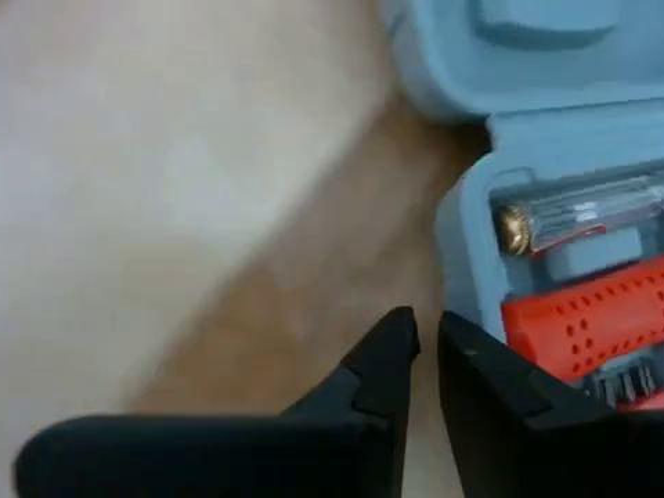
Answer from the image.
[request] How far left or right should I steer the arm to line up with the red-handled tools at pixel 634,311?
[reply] The off-center distance of the red-handled tools at pixel 634,311 from the gripper centerline is 5.3 centimetres right.
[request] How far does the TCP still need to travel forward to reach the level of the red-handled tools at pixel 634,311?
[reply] The fingertips would come level with the red-handled tools at pixel 634,311 after a forward move of 0.6 centimetres.
